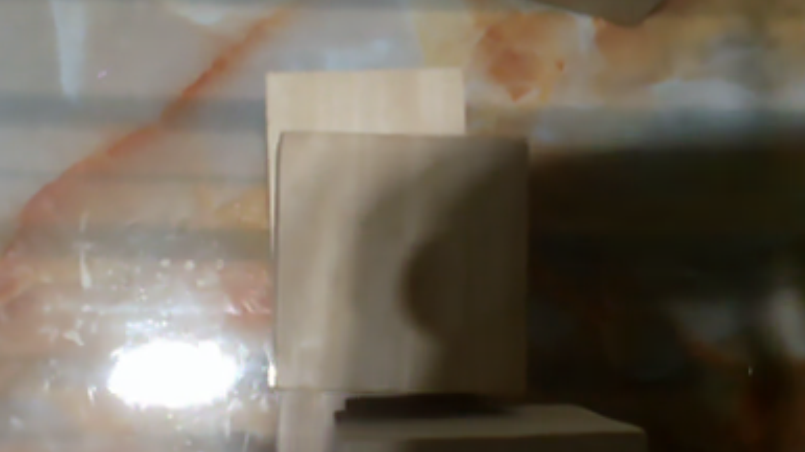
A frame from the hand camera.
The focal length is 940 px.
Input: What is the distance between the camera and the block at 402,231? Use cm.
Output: 21.8
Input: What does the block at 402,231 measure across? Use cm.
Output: 5.8
